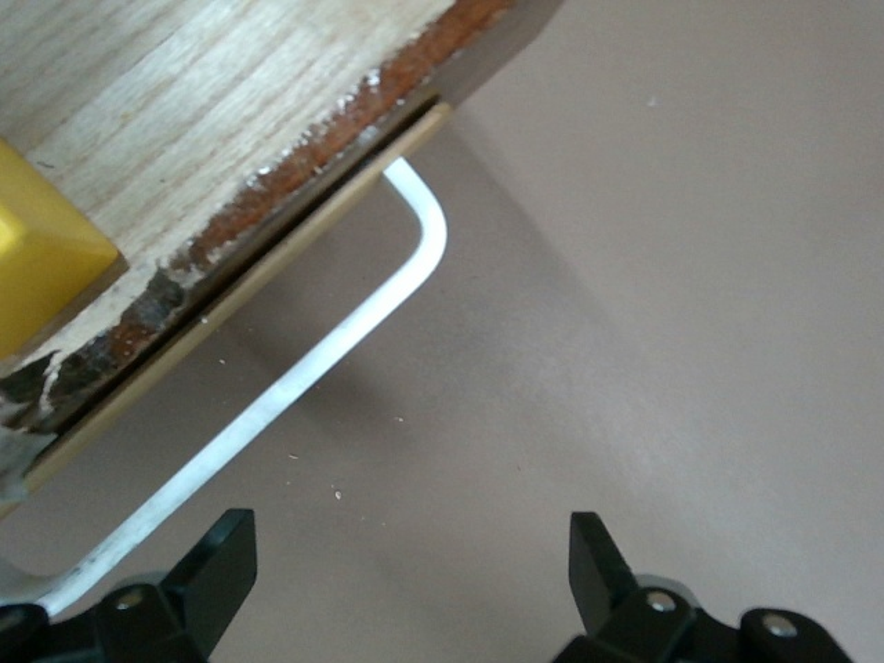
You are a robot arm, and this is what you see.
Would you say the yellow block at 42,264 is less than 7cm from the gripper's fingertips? No
